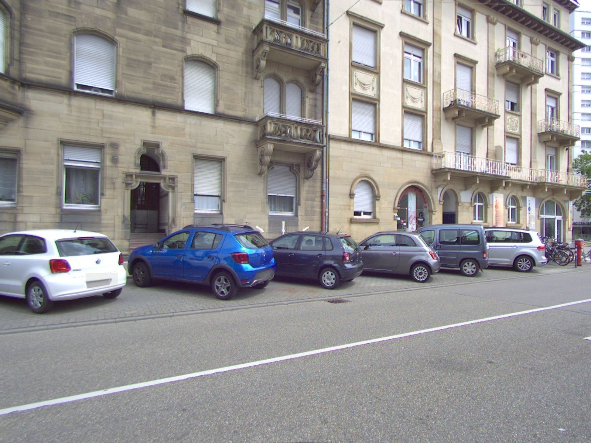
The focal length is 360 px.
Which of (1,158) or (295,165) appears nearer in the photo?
(1,158)

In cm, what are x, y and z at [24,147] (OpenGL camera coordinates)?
(-833, 220, -1145)

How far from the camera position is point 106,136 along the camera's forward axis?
12517mm

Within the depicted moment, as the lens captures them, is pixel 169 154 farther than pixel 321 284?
Yes

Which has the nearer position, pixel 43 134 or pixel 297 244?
pixel 297 244

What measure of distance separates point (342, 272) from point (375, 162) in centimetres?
999

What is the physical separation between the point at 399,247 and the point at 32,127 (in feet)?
39.5

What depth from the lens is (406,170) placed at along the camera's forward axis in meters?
19.4

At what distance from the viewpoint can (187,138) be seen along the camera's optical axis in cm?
1379

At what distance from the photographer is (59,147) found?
12.0m

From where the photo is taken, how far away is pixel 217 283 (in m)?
8.32

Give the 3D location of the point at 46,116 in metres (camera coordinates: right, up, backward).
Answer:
(-7.86, 3.19, -11.75)

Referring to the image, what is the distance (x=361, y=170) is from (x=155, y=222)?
32.2ft

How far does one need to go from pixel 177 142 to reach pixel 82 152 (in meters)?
3.09

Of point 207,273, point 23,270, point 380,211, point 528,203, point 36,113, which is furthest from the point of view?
point 528,203

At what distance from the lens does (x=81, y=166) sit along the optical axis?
12.8 meters

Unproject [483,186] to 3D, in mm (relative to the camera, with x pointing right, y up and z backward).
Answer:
(11934, 2156, -22741)

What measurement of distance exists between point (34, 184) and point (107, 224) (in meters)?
2.32

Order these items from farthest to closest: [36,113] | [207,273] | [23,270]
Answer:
[36,113] → [207,273] → [23,270]

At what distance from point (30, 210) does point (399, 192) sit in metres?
16.0

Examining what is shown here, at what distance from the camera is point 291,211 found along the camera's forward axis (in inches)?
641

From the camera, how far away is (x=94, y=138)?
12.4m

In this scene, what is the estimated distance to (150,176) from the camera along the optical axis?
43.7 feet
